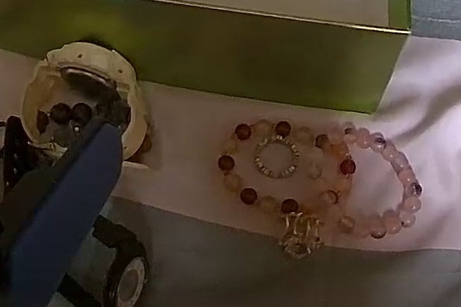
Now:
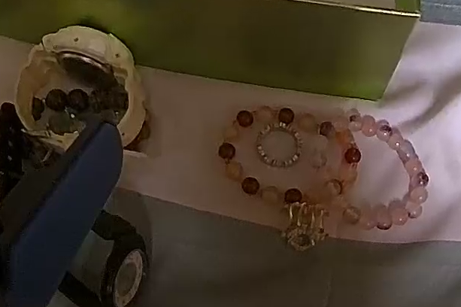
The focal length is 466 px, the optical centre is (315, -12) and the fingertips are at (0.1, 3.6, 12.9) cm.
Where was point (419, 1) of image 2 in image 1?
[410, 18]
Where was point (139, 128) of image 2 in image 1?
[141, 141]
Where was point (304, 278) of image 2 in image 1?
[301, 285]
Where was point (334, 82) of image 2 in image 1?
[329, 96]
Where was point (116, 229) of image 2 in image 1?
[118, 238]
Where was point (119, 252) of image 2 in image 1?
[122, 260]
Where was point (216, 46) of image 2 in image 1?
[215, 62]
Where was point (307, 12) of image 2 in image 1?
[302, 30]
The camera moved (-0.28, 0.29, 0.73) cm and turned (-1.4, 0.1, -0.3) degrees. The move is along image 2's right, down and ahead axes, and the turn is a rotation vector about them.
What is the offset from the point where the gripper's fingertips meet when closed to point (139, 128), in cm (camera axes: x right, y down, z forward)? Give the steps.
Match in image 1: (141, 141)
Lens distortion: too large to triangulate
Depth ≈ 19.5 cm
Right of the camera ≈ -8.0 cm
Down from the camera ≈ 6.4 cm
Offset = (right, down, depth) − fingertips = (-8.0, 6.4, 19.5) − (0.1, 3.6, 12.9) = (-8.1, 2.8, 6.6) cm
If I closed now, would that point be between the fingertips? no
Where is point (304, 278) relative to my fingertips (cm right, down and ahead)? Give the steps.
Match in image 1: (301, 285)
Lens distortion: too large to triangulate
Depth ≈ 16.7 cm
Right of the camera ≈ -0.4 cm
Down from the camera ≈ 12.1 cm
Offset = (right, down, depth) − fingertips = (-0.4, 12.1, 16.7) − (0.1, 3.6, 12.9) = (-0.5, 8.5, 3.8) cm
If I closed now, would that point be between the fingertips? no
